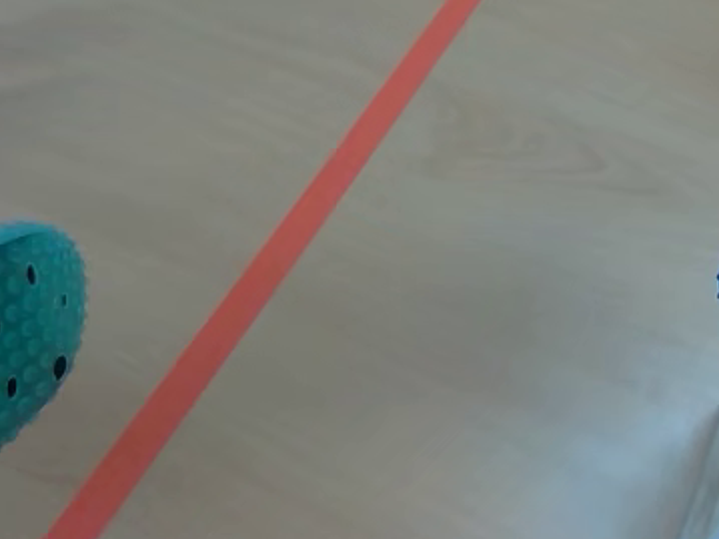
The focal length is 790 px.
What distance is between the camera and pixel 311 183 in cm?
42.9

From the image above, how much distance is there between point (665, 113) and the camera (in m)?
0.427

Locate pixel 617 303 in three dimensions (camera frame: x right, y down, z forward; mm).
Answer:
(124, 17, 364)

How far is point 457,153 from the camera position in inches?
16.86

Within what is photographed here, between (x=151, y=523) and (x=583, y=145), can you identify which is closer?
(x=151, y=523)

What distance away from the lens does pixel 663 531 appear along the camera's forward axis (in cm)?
30.5

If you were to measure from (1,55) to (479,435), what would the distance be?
0.390m

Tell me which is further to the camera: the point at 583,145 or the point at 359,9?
the point at 359,9

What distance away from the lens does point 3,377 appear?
0.104 meters

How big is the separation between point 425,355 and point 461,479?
0.199 ft

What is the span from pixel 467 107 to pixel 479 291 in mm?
126

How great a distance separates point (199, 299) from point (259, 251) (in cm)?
3.8

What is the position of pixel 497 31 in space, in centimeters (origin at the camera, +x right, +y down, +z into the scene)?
(8.7, -15.0, 48.1)

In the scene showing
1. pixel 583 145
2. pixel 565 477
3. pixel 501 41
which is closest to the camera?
pixel 565 477

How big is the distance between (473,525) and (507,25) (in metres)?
0.310

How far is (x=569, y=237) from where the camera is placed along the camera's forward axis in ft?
1.275

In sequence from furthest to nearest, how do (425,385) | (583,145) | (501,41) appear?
(501,41) > (583,145) > (425,385)

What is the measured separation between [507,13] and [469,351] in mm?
244

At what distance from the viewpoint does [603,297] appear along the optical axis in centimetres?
36.7

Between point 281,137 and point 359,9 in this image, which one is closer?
point 281,137

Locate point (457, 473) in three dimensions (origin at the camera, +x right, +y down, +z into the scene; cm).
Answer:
(4.2, 8.6, 33.0)

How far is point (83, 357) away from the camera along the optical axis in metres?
0.385

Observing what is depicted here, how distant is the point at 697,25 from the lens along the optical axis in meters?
0.465
